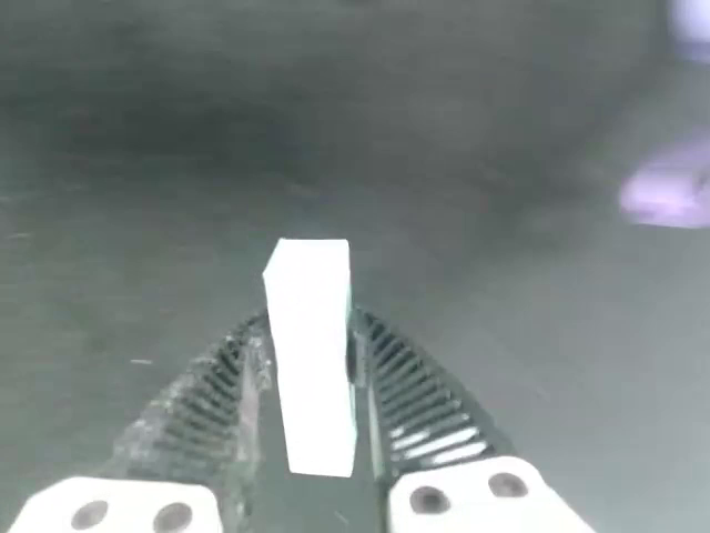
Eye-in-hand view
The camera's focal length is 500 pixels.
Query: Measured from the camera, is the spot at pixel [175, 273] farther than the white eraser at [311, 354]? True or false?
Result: true
